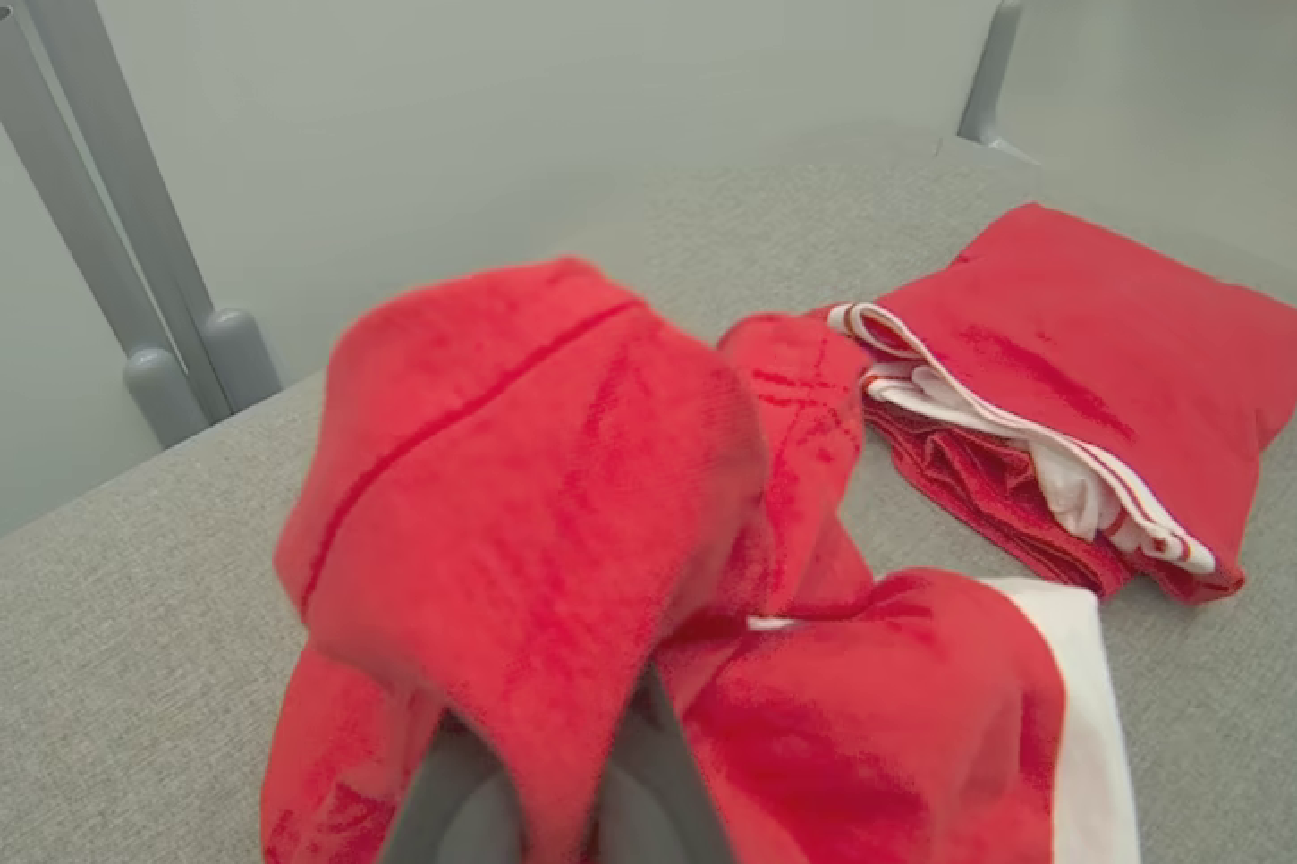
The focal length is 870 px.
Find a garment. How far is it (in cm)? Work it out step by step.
Position in the image: (1090, 380)
Edges: (834, 307), (1258, 476)
Apparent size = sqrt((1258 - 834)^2 + (476 - 307)^2) = 456 px
Real size ≈ 17.5 cm
Distance from the camera = focal length * real size / apparent size = 870 * 17.5 / 456 = 33.4 cm
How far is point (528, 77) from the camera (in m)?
0.718
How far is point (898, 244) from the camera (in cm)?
45.9
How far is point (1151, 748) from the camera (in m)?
0.278
